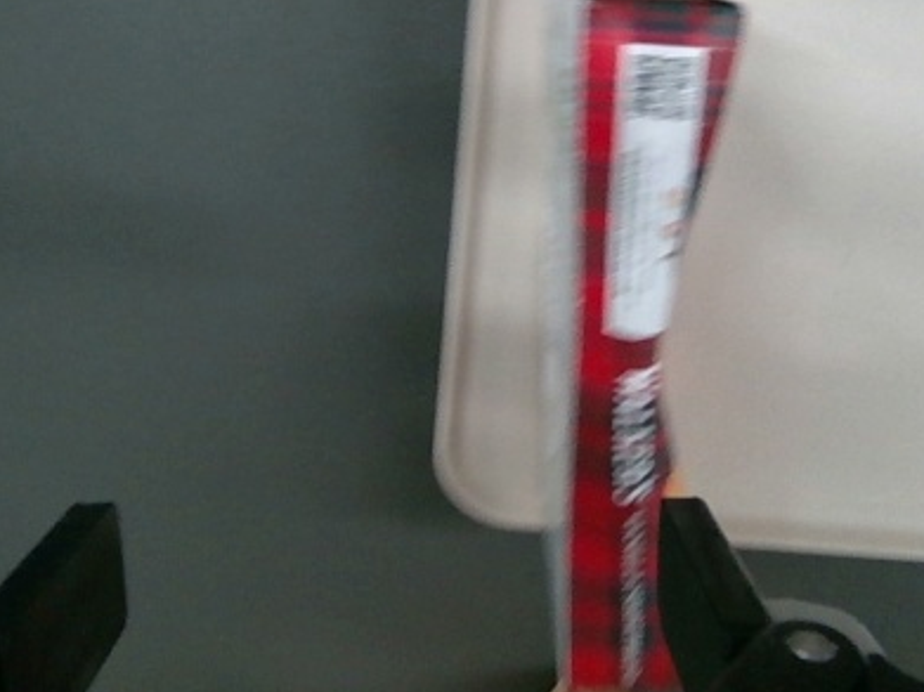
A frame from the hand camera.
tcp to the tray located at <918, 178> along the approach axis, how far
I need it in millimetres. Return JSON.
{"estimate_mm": 173}
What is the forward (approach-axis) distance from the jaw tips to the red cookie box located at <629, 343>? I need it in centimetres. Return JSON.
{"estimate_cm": 7.4}
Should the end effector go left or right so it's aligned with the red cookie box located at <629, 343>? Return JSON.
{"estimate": "right"}
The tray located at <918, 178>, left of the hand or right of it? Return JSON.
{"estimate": "right"}
